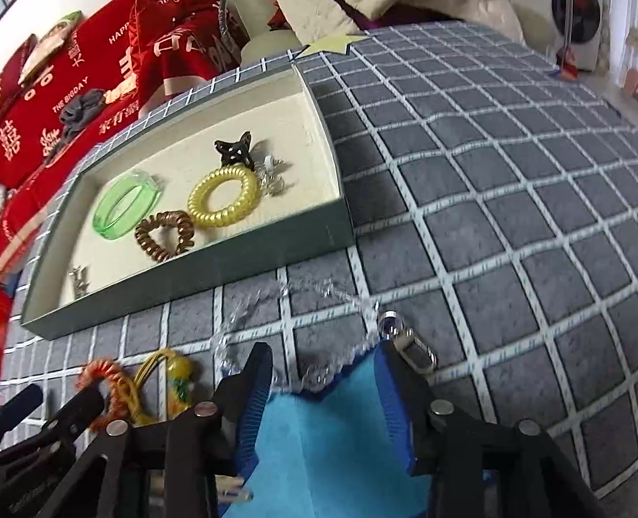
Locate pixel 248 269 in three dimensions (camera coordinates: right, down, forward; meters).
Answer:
(-0.038, 0.005, 0.161)

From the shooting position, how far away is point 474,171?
0.169 m

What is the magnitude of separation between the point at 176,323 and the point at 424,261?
5.62 inches

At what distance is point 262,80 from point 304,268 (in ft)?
0.705

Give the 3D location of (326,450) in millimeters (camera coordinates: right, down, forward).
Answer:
(3, 79, 109)

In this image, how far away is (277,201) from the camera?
19.3cm

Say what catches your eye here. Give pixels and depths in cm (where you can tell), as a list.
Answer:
- silver keyring clasp [412,345]
- clear bead bracelet [290,298]
- tray [191,283]: 16.2 cm
- blue felt star [330,462]: 10.6 cm

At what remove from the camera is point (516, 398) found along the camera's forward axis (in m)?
0.099

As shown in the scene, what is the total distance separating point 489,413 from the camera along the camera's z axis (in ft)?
0.327

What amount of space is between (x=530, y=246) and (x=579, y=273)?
0.033 metres

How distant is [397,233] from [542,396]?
0.362 ft

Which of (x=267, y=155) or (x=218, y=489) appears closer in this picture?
(x=218, y=489)

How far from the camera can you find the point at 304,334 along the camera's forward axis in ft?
0.464

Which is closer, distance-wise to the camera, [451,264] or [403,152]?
[451,264]

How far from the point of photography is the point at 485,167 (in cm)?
16.9

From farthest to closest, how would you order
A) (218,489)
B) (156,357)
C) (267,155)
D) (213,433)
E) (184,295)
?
(267,155)
(184,295)
(156,357)
(218,489)
(213,433)

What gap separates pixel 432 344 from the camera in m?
0.123

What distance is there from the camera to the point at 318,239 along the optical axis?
15.3 centimetres
